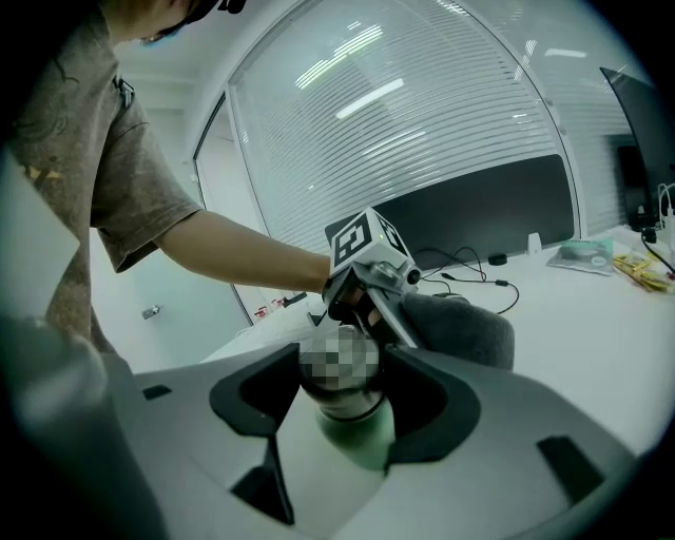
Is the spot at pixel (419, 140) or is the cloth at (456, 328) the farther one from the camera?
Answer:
spot at pixel (419, 140)
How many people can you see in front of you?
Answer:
One person
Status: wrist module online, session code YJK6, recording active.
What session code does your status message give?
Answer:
The session code is YJK6.
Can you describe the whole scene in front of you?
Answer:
You are at a white table in a bright room with a glass partition and blinds, holding a green object between black jaws. A person in a brownish short-sleeved top reaches in from the left, near a device with black and white markers and something grey and soft. Cables, a packet and a dark screen are further back on the right.
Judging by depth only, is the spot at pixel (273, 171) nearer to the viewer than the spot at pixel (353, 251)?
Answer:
No
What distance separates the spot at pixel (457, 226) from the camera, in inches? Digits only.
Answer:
14.7
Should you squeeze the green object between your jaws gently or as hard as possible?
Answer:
Gently
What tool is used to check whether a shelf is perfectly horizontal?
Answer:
A spirit level
